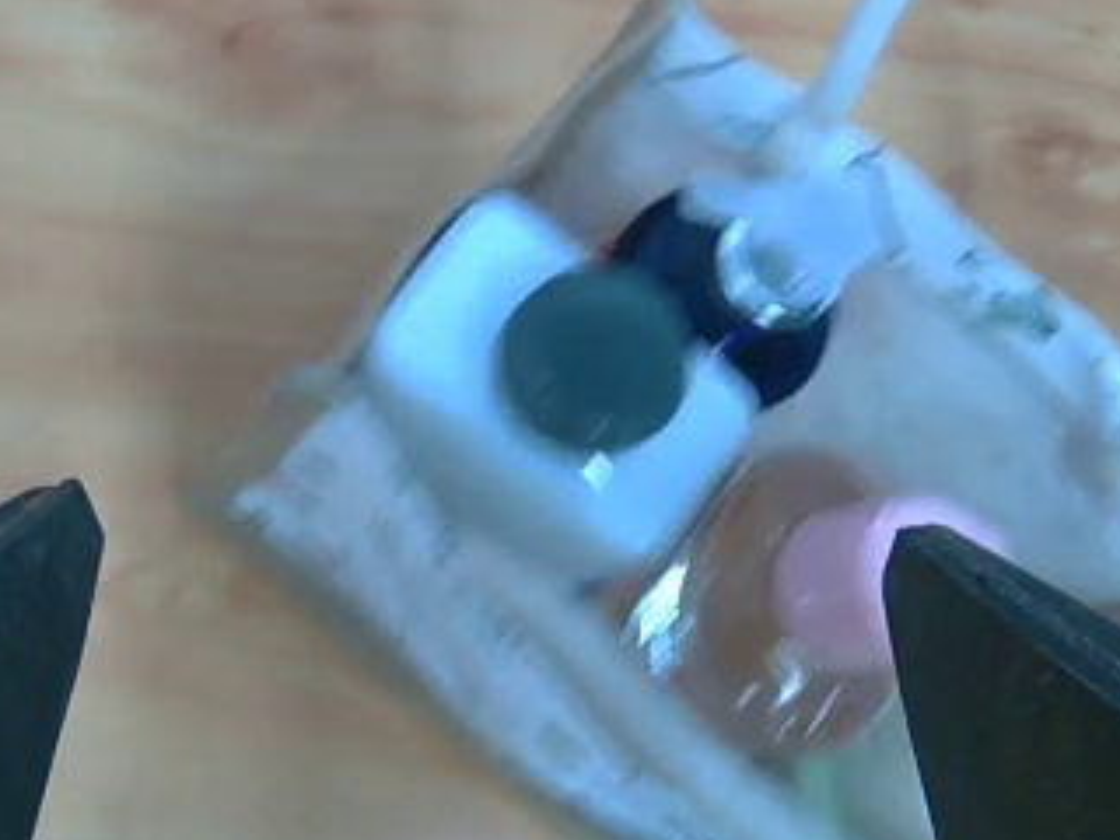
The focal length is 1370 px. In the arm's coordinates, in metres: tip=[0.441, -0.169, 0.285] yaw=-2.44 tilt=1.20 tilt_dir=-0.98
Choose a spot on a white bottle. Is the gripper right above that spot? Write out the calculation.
White bottle: at (554, 400)
Going straight down, the gripper lands at: (230, 699)
Offset right in the picture ≈ 0.035 m
Offset up in the picture ≈ 0.043 m
Picture right, in the arm's axes = (cos(yaw), sin(yaw)) = (cos(-2.44), sin(-2.44)) = (-0.764, -0.645)
Picture up, in the arm's axes = (-sin(yaw), cos(yaw)) = (0.645, -0.764)
Move = offset right × picture right + offset up × picture up = 0.035 × (-0.764, -0.645) + 0.043 × (0.645, -0.764) = (0.001, -0.055) m
New position = tip + move = (0.441, -0.169) + (0.001, -0.055) = (0.442, -0.224) m
Distance to move = √(0.001² + (-0.055)²) = 0.055 m
Lined up (within 0.02 m)? 0.055 ≥ 0.02, so no
